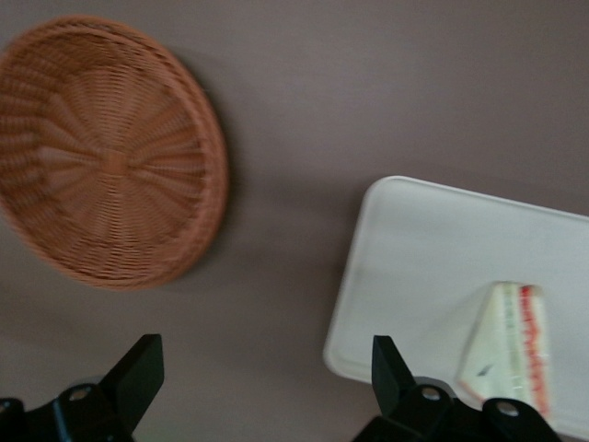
Question: what is distance of the tray at (433, 250) to the camera
I need it in centimetres. Number only.
Answer: 40.6

Question: what is distance of the sandwich at (511, 346) to the camera
I need it in centimetres. Number only.
Answer: 37.9

Question: what is distance of pixel (482, 310) to the camera
I need it in centimetres. Number only.
Answer: 41.7

Question: what is distance of the basket at (110, 153) to the camera
I need it in centimetres. Number only.
Answer: 42.1

Question: what is distance of pixel (103, 404) to the camera
I need it in centimetres. Number only.
Answer: 10.1

Question: what is distance of pixel (83, 232) to the camera
I need it in centimetres. Number only.
Answer: 45.3

Question: Please tell me the depth of pixel (19, 128) as seen from the camera. I need it in centimetres. Number only.
Answer: 41.6

